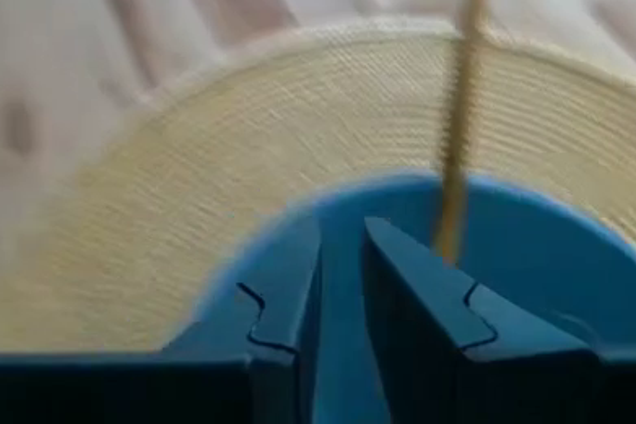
side offset from the fingertips to the slender wooden utensil at pixel (464, 98) (meters; count right as positive)	+0.069
the slender wooden utensil at pixel (464, 98) forward distance from tips along the approach axis (meters)	0.149
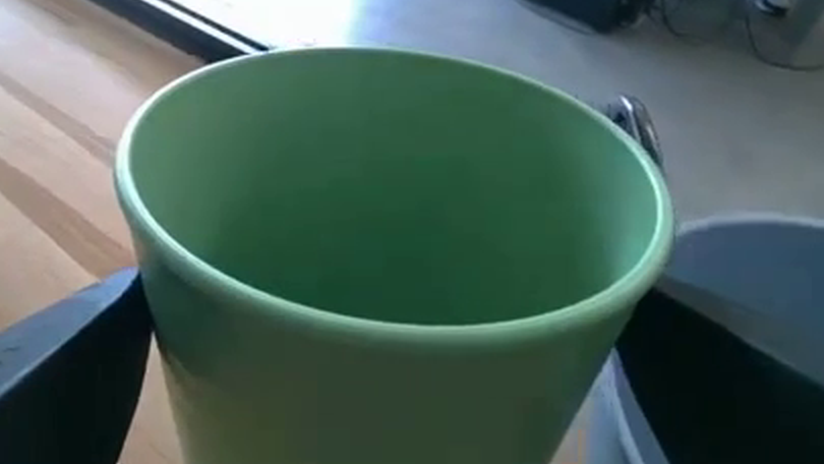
side offset from the fingertips to the blue bowl at pixel (810, 271) (meters; positive means right)	+0.133
the blue bowl at pixel (810, 271) forward distance from tips along the approach axis (meters)	0.079
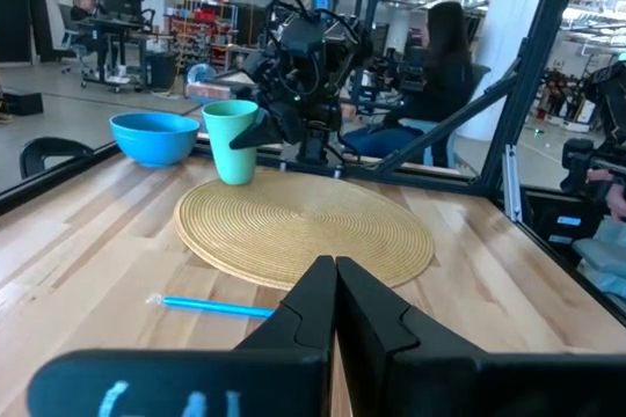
side offset from the fingertips to the utensil at pixel (216, 307) (meters; count right as positive)	-0.095
the utensil at pixel (216, 307) forward distance from tips along the approach axis (meters)	0.205
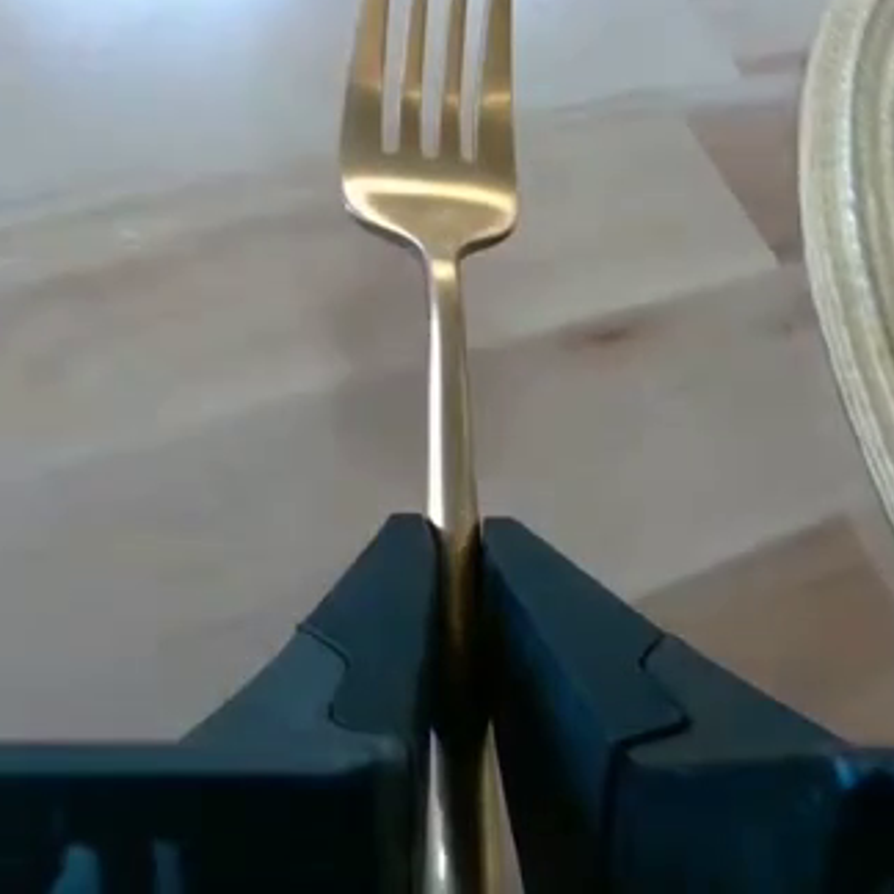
side offset from the fingertips to the gold fork at pixel (437, 155) (meters; use signs: + is right)	-0.002
the gold fork at pixel (437, 155) forward distance from tips along the approach axis (meters)	0.045
